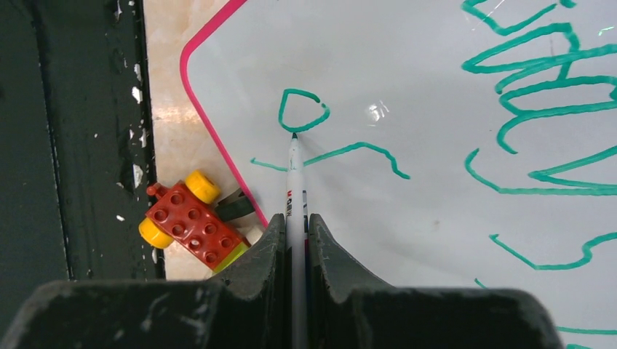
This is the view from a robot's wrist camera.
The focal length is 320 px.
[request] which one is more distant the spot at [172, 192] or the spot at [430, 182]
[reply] the spot at [172, 192]
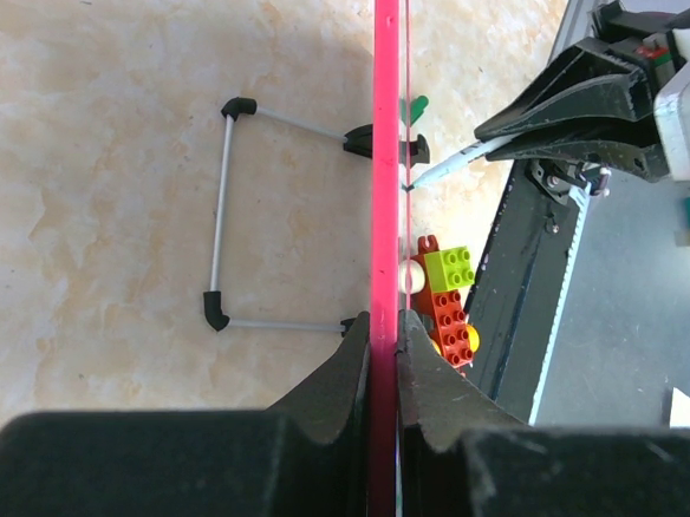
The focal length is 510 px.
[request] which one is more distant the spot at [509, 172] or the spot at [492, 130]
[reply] the spot at [509, 172]
